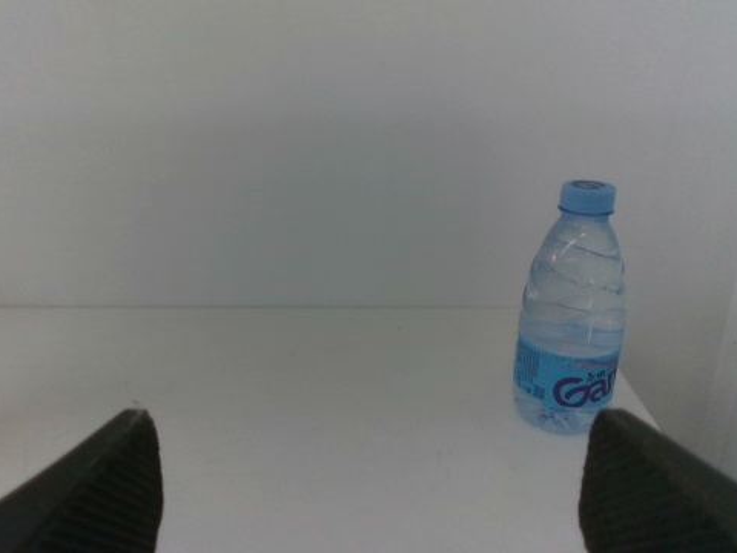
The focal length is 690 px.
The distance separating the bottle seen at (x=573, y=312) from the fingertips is 349 mm.
